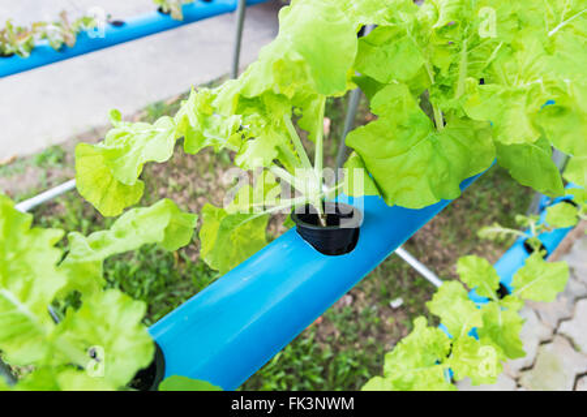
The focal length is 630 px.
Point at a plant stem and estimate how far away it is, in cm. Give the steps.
Position in the image: (320, 159)
Edges: (320, 223), (321, 95)
Size in pixels = sqrt((321 - 320)**2 + (223 - 95)**2) = 128 px
True size ~ 10.8 cm
Distance = focal length * true size / size in pixels = 630 * 10.8 / 128 = 53.2 cm
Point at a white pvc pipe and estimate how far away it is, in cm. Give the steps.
Position in the image: (46, 196)
Edges: (16, 209), (75, 183)
Size in pixels = sqrt((75 - 16)**2 + (209 - 183)**2) = 64 px
True size ~ 9.8 cm
Distance = focal length * true size / size in pixels = 630 * 9.8 / 64 = 96.5 cm
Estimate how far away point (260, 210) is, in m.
0.55
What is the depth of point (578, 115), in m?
0.42
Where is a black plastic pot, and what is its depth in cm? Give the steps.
Position in the image: (333, 230)
Edges: (291, 218), (359, 232)
Size in pixels = sqrt((359 - 291)**2 + (232 - 218)**2) = 69 px
True size ~ 5.5 cm
Distance = focal length * true size / size in pixels = 630 * 5.5 / 69 = 50.2 cm
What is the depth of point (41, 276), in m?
0.36
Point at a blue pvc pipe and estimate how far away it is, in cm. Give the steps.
Position in the image: (275, 297)
Edges: (166, 365), (474, 177)
Size in pixels = sqrt((474 - 166)**2 + (365 - 177)**2) = 361 px
True size ~ 25.7 cm
Distance = focal length * true size / size in pixels = 630 * 25.7 / 361 = 44.9 cm
